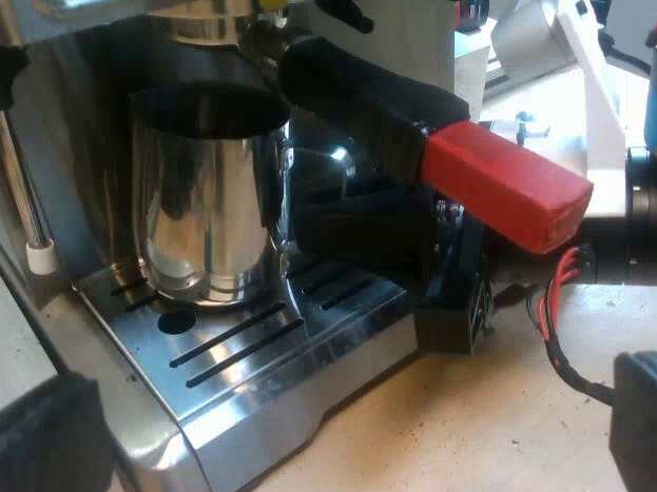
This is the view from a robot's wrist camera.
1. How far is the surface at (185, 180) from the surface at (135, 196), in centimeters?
3.8
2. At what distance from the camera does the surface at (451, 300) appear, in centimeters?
22.4
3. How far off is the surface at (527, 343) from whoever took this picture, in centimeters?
38.6
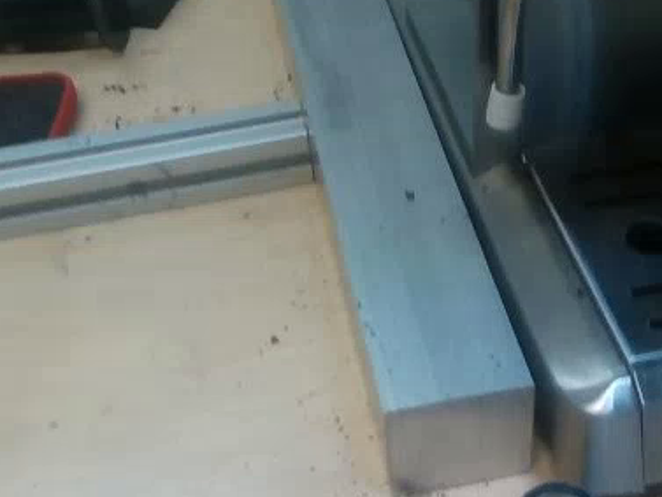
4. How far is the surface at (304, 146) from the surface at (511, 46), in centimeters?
14.4
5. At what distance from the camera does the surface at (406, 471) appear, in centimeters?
36.3
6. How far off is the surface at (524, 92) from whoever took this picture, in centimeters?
38.8
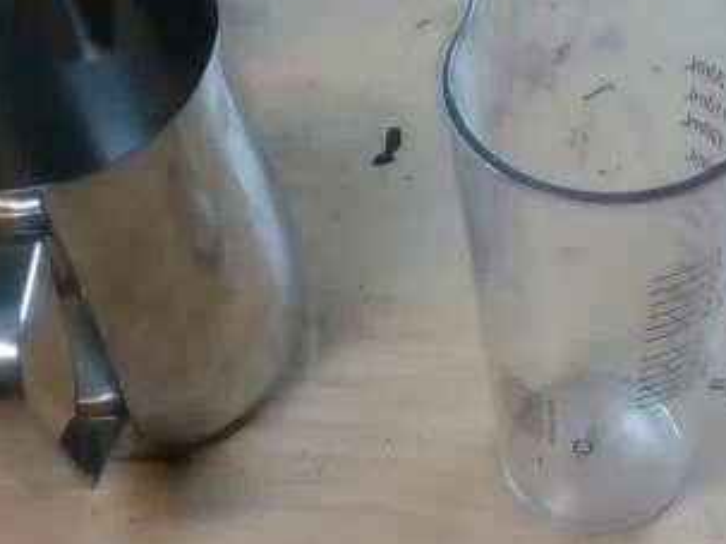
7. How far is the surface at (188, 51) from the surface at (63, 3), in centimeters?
3.6
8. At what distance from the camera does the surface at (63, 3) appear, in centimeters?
31.6
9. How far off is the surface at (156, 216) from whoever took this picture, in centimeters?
27.3
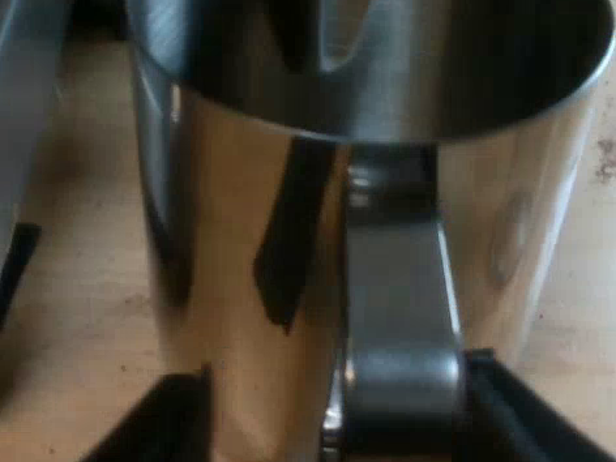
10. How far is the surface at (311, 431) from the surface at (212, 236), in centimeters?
4.5
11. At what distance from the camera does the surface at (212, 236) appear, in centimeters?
11.7
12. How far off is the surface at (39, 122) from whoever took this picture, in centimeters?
20.8
